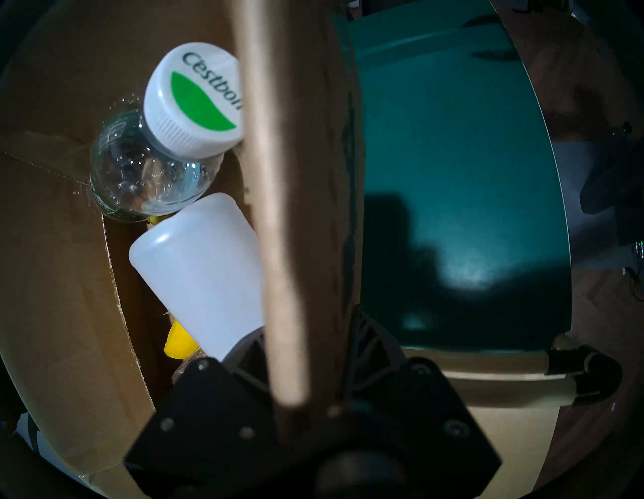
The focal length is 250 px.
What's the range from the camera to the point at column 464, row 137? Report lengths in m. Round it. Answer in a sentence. It's 0.41m away.
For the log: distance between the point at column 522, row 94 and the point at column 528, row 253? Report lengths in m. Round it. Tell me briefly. 0.29m or so.
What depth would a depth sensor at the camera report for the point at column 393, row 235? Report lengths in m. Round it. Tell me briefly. Around 0.46m.
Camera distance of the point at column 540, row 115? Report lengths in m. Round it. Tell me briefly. Close to 0.34m.
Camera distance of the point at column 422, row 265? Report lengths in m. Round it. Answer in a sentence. That's 0.44m.
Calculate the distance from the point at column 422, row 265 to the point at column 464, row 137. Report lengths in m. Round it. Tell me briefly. 0.24m or so.
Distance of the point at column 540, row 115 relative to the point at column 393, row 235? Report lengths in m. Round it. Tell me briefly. Around 0.34m.
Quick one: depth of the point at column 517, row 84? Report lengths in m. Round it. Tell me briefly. Close to 0.36m.
